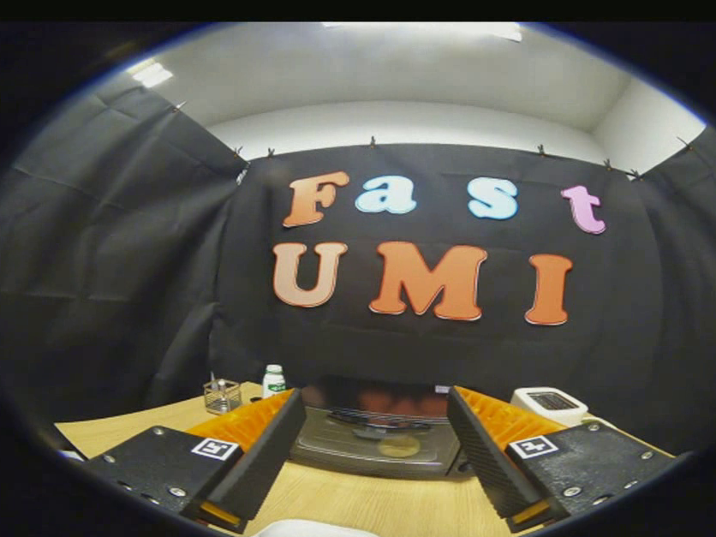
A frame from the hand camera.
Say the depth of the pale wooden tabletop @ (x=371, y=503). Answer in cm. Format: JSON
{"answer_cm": 31.7}

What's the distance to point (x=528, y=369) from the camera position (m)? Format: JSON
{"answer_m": 0.796}

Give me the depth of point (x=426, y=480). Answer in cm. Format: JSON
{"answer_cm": 36.8}

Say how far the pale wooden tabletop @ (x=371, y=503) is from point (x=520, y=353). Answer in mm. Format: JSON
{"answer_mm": 756}

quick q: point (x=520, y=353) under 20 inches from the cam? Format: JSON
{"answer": false}

